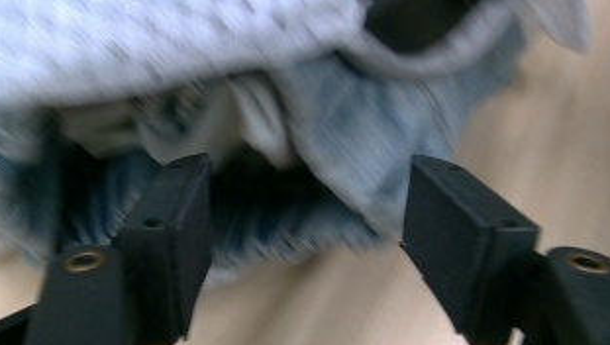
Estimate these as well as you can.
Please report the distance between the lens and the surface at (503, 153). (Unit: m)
0.223
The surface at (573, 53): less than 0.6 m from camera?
Yes.
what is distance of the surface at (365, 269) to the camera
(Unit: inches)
7.2
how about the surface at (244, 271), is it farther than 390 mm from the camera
No.
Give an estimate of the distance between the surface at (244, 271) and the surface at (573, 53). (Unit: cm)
24.3
